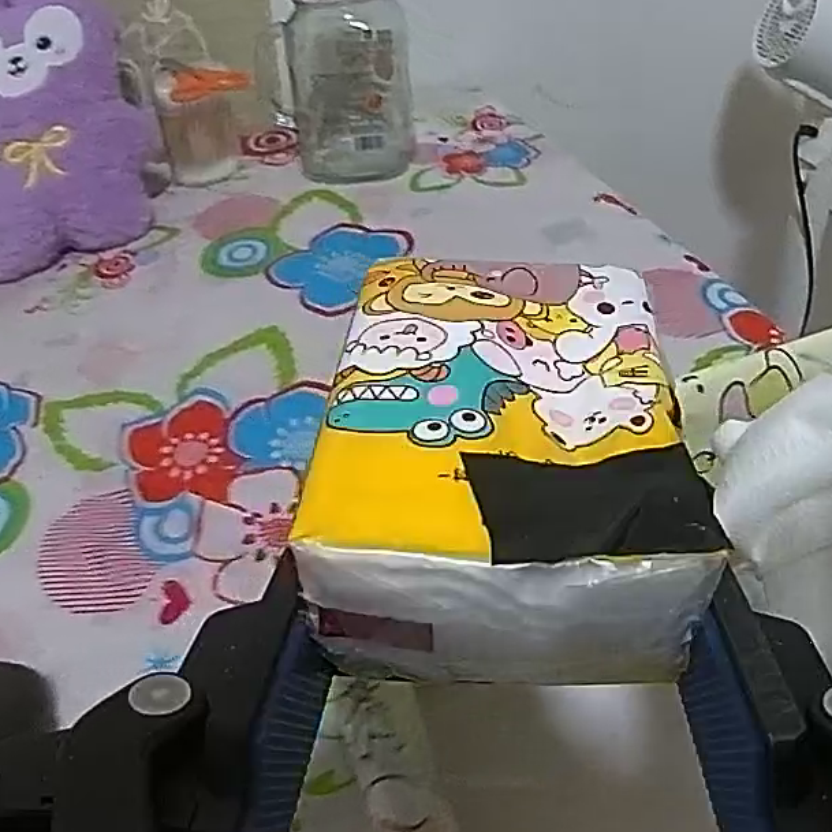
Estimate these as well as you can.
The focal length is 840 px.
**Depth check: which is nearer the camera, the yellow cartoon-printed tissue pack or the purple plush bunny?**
The yellow cartoon-printed tissue pack

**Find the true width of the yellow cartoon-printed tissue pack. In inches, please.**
Approx. 1.9 inches

